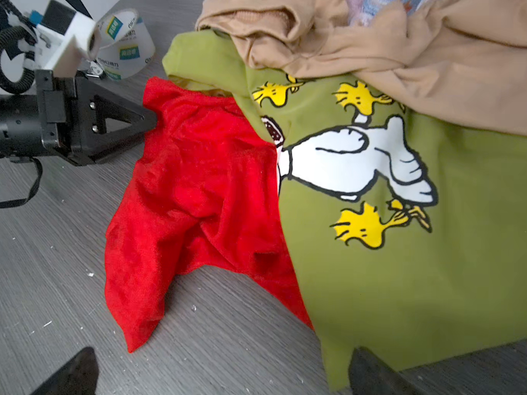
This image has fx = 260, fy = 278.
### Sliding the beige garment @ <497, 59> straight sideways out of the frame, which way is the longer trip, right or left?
left

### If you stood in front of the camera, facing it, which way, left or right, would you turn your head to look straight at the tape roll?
right

